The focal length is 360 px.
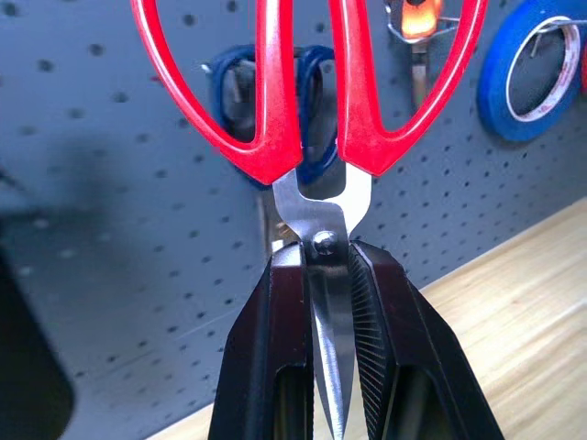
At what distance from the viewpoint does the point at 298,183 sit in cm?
10.1

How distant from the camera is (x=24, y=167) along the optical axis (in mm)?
208

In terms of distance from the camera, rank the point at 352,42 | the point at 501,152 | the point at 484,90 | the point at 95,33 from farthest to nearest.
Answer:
the point at 501,152, the point at 484,90, the point at 95,33, the point at 352,42

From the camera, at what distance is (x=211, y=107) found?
21.7 centimetres

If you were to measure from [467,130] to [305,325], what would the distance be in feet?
1.020

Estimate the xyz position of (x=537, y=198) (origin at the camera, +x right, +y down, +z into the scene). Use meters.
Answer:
(0.288, -0.027, 0.422)

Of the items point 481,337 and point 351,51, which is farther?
point 481,337

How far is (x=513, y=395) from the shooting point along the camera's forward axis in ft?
0.963

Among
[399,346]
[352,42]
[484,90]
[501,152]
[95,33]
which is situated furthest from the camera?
[501,152]

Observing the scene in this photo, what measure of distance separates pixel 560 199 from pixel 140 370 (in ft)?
1.673

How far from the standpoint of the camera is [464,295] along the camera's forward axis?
0.372m

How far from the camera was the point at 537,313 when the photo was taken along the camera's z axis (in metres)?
0.342

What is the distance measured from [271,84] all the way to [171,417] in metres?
0.374

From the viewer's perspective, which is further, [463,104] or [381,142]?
[463,104]

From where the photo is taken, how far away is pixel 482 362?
0.319 meters

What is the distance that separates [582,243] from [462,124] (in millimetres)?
215

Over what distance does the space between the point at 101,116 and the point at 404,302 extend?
0.680ft

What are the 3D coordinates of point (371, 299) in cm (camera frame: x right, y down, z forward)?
(1.6, 1.6, 7.4)

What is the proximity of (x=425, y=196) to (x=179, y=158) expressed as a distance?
0.229 metres

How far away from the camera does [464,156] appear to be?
1.102 feet

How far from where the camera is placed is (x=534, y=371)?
0.994ft

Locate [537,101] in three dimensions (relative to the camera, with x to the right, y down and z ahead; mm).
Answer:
(226, -111, 329)

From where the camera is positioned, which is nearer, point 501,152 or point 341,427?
point 341,427
